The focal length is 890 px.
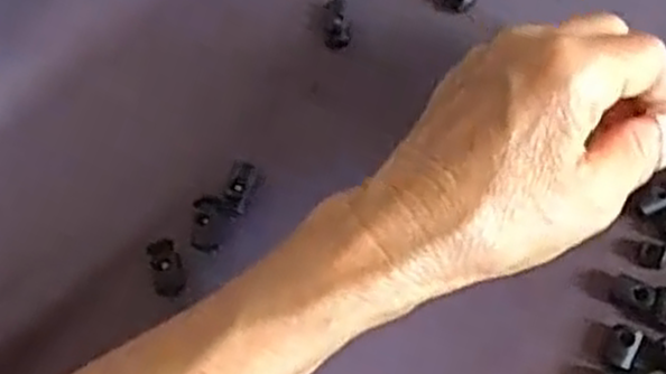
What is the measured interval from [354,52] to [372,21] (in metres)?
0.02

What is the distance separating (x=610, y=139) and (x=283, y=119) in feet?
0.45

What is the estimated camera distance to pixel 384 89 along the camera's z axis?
364 millimetres

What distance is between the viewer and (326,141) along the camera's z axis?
0.36m

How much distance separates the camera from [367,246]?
10.31 inches

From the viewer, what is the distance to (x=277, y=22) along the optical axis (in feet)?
1.26

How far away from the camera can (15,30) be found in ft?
1.33

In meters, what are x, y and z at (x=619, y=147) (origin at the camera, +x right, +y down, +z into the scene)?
(0.093, -0.013, 0.280)

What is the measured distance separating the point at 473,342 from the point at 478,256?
0.193 feet

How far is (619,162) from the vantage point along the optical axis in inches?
10.71

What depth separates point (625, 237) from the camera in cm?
31.5

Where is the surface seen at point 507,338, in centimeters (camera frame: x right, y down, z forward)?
(6.1, 5.3, 30.7)

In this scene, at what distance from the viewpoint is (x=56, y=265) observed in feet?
1.15

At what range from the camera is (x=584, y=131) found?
262 millimetres

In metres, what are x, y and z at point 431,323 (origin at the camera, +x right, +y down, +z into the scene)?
(0.035, 0.047, 0.311)
